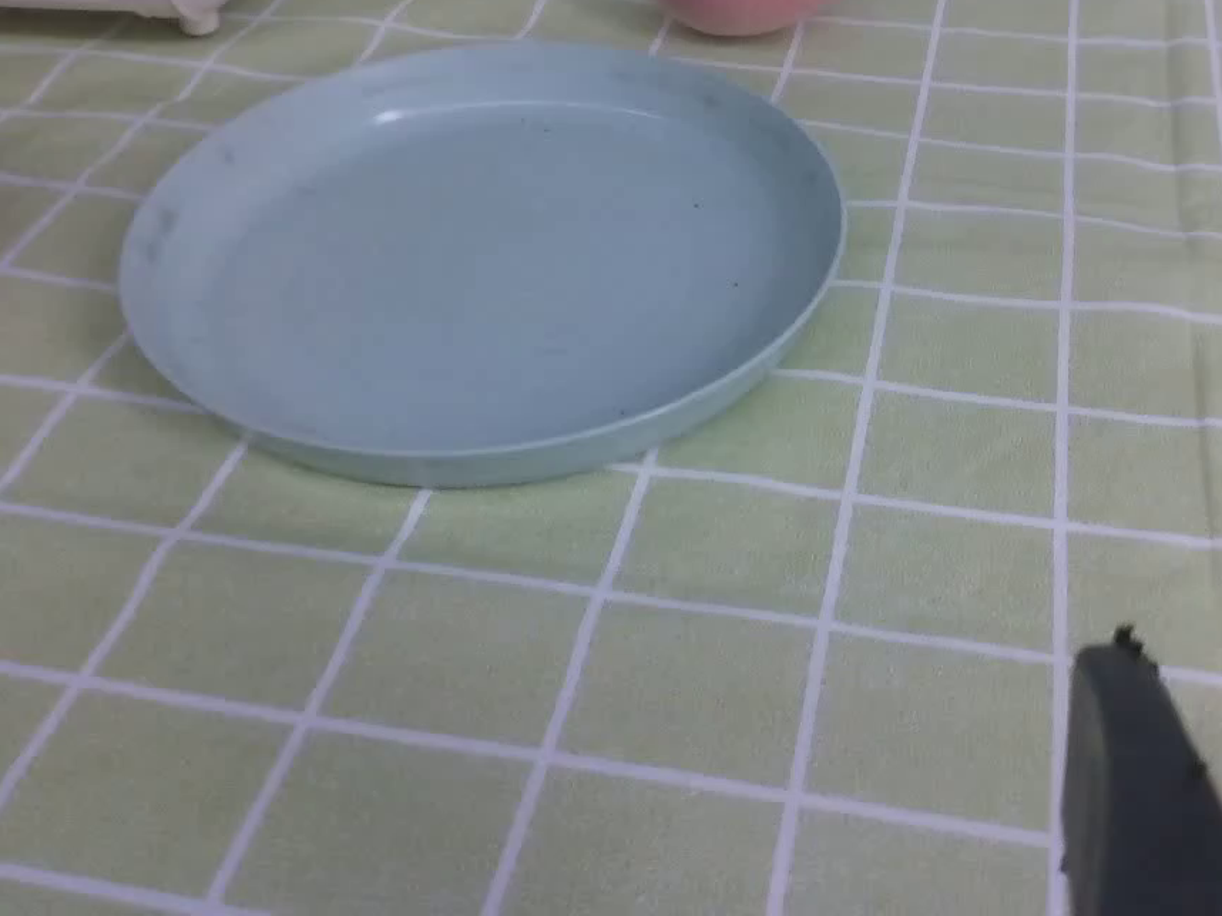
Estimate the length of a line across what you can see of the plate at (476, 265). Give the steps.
Real span ≈ 18.1 cm
Opposite edges: (121, 302), (845, 229)
Apparent span = √((845 − 121)² + (302 − 229)²) = 728 px
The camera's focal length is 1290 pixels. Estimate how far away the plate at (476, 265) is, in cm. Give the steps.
Distance = focal length × real span / apparent span = 1290 × 18.1 / 728 = 32.1 cm
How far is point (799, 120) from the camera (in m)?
0.41
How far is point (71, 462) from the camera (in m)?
0.30
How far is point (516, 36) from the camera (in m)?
0.46
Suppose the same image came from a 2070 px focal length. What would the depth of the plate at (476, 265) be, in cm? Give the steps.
Distance = focal length × real span / apparent span = 2070 × 18.1 / 728 = 51.5 cm
